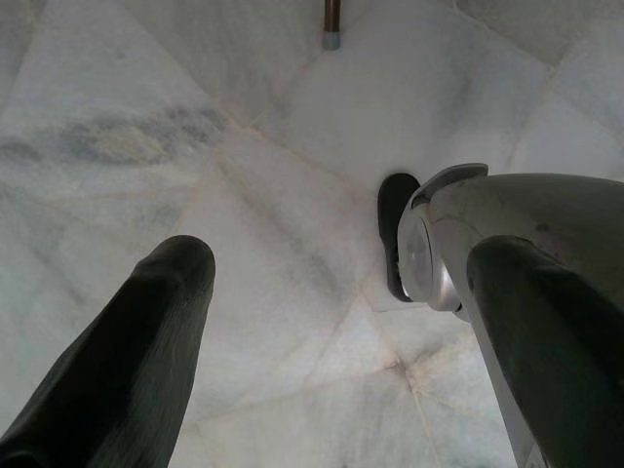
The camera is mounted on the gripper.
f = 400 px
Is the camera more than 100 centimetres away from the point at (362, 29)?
no
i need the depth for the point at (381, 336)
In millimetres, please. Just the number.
578
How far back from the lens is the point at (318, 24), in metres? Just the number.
0.511
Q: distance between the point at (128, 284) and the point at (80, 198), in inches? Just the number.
21.9
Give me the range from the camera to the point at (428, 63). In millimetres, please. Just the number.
520
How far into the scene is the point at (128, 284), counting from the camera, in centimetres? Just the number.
7.5
